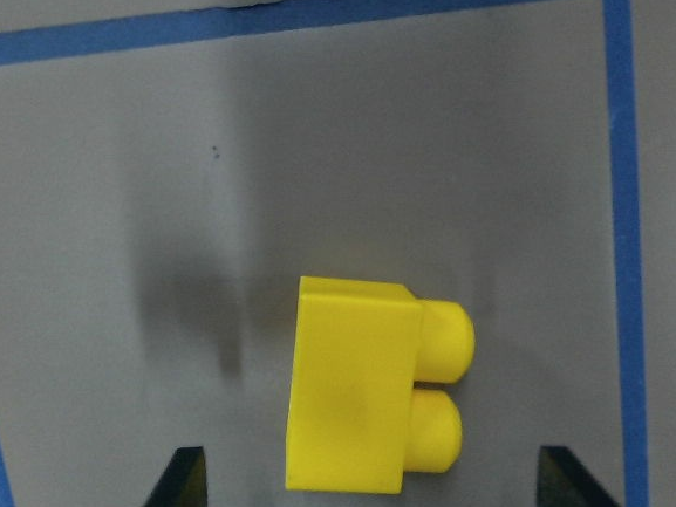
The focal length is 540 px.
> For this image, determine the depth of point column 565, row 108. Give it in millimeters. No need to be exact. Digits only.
189
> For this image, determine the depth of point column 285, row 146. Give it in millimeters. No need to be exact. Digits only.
186
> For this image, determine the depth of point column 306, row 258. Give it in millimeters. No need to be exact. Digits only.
192
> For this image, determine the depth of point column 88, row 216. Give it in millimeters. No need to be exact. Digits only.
185
